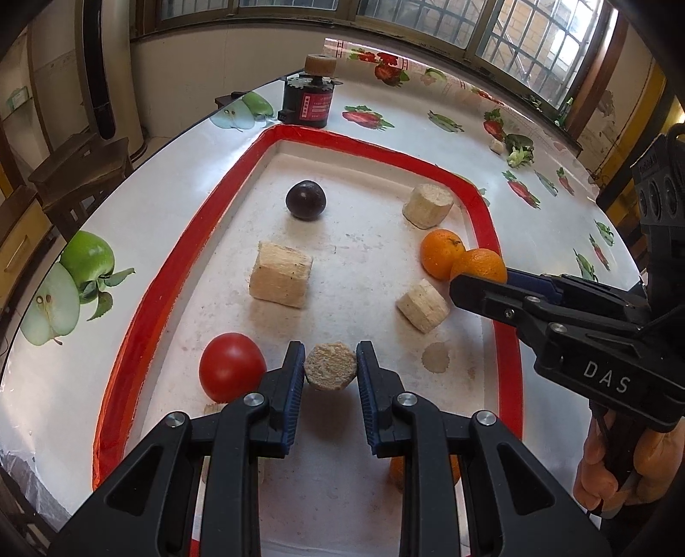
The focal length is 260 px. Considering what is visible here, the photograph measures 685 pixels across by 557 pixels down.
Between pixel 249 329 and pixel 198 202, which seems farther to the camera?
pixel 198 202

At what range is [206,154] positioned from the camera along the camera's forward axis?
20.5cm

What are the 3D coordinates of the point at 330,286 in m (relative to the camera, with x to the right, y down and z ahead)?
(0.001, 0.003, 0.162)

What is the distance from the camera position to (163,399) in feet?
0.350

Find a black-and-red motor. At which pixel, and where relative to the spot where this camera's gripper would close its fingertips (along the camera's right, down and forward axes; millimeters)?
[309,97], offset (-21, -237, 109)

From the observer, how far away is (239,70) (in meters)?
1.046

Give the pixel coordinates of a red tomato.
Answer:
(231, 366)

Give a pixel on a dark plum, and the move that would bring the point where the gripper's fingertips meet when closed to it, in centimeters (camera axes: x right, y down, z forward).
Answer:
(305, 200), offset (-1.6, -8.9, 4.2)

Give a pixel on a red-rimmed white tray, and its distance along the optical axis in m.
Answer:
[484,214], 0.203 m

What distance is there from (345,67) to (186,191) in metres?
0.467

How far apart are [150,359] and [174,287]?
0.041 metres

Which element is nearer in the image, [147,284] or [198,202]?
[147,284]

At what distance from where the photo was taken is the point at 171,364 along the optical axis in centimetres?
11.8

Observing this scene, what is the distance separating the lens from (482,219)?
20.4 centimetres

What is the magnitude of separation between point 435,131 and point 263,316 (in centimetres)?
40.1

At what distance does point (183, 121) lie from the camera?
4.453 ft

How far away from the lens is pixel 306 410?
12.0 cm

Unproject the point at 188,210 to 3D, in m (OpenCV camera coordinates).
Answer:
(-0.106, -0.053, 0.173)

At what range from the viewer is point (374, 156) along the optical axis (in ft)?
0.734

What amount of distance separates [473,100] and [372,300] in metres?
0.575

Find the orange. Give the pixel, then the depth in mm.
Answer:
(480, 264), 129 mm

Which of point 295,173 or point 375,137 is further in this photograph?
point 375,137
